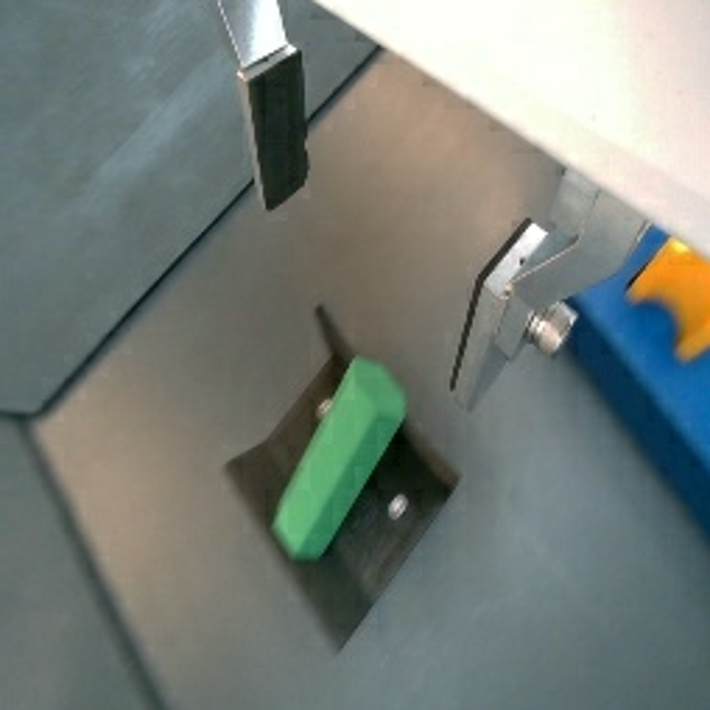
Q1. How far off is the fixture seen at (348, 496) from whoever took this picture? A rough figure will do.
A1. approx. 11 in

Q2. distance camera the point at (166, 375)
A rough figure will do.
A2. approx. 14 in

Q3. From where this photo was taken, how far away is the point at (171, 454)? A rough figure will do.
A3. approx. 14 in

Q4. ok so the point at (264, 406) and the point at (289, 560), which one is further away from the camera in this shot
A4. the point at (264, 406)

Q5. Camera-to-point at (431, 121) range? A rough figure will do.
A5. approx. 16 in

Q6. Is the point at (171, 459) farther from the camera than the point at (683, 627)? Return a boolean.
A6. true

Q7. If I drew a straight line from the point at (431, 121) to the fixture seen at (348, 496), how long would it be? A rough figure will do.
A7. approx. 11 in

